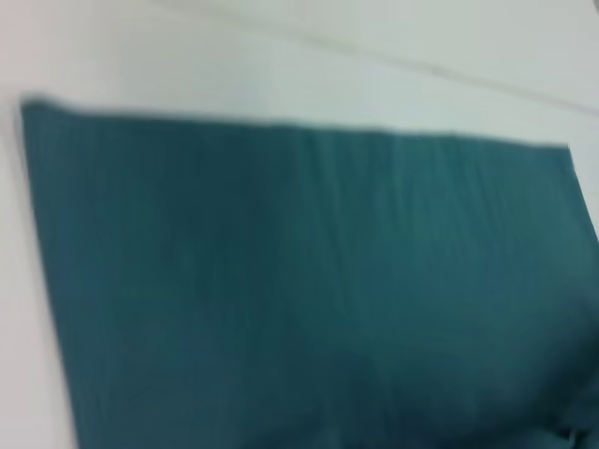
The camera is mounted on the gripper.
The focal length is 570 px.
please estimate depth for the spot at (455, 284)
In inches, please.
16.7
Which of the spot at (171, 68) or the spot at (31, 282) is the shorter distance from the camera?
spot at (31, 282)
How far into the scene is the spot at (97, 34), counting from the camera? In inches, please.
12.7
Compute the depth of the spot at (540, 23) in camera coordinates. In inches, please.
27.9
Estimate the distance between the camera and the spot at (430, 394). In inches, please.
14.5
Distance of the spot at (31, 282) relative to the spot at (171, 68)? In inches, please.
6.1
